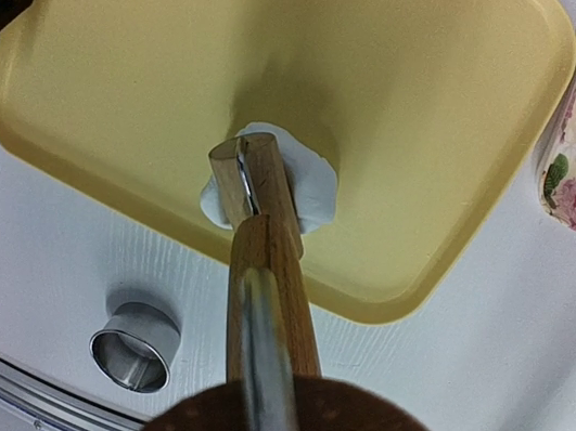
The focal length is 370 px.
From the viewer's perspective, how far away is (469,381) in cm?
25.4

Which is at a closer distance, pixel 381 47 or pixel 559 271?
pixel 381 47

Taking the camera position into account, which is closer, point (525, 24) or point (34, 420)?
point (525, 24)

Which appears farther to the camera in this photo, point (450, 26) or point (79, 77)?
point (79, 77)

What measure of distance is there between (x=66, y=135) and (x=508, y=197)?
27.1 centimetres

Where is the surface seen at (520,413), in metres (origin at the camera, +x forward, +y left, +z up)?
(0.270, -0.218, -0.185)

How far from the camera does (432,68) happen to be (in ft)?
0.57

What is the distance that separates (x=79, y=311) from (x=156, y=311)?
0.07 metres

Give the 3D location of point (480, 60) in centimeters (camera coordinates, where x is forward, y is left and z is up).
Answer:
(16.8, -10.1, 8.2)

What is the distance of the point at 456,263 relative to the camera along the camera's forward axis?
21.3 cm

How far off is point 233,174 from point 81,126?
0.409 feet

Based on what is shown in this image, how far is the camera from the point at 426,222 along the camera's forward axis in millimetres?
206

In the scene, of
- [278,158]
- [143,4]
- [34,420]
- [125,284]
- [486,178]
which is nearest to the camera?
[278,158]

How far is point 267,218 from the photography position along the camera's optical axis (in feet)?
0.41

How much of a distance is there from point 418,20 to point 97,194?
8.11 inches

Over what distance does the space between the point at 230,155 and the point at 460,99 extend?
0.12 metres

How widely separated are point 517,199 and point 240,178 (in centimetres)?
16.4

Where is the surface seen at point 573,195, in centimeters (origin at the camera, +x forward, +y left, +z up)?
(18.7, -17.8, 1.4)

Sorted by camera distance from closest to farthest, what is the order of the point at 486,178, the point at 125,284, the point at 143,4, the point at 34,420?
the point at 143,4 < the point at 486,178 < the point at 125,284 < the point at 34,420

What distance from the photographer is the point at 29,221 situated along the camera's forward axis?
230 mm

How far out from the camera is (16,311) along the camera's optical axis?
0.882ft

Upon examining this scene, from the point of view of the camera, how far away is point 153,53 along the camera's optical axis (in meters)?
0.18

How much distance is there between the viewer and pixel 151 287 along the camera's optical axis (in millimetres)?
240
